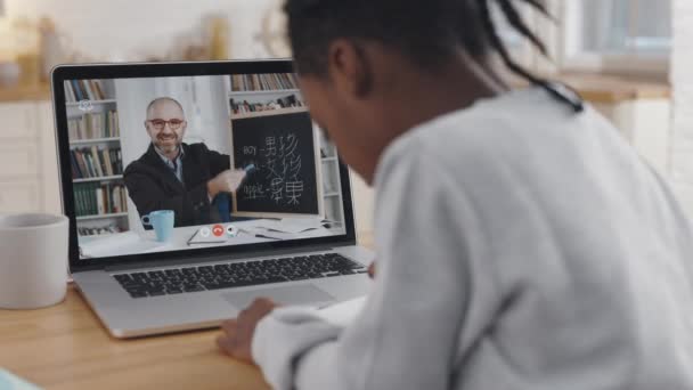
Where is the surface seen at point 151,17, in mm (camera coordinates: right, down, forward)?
(-861, -781, 3994)

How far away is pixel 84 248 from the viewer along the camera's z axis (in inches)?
46.3

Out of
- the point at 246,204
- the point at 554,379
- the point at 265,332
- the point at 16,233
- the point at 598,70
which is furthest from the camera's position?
the point at 598,70

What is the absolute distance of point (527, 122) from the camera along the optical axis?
606mm

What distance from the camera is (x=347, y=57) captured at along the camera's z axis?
0.66m

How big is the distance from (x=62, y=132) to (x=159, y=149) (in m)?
0.12

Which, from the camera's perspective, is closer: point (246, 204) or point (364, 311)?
point (364, 311)

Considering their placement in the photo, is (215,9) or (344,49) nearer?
(344,49)

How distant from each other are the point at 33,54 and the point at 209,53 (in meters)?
0.74

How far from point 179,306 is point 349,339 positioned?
450 mm

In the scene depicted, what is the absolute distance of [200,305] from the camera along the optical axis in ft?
3.35

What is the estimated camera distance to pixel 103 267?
118 cm

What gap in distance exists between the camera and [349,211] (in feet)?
4.26

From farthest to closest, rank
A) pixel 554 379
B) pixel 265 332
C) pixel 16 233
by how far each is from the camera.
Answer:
pixel 16 233, pixel 265 332, pixel 554 379

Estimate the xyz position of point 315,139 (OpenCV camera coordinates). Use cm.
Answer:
(-4, -8, 127)

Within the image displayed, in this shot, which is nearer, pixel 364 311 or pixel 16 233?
pixel 364 311

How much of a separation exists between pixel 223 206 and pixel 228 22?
304cm

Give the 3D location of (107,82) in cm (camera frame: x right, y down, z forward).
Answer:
(-32, -15, 120)

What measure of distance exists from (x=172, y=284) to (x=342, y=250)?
0.89ft

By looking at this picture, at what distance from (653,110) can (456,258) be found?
8.64 feet

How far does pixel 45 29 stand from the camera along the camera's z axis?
3707 millimetres

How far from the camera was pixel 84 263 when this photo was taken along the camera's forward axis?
1175mm

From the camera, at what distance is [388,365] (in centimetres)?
57
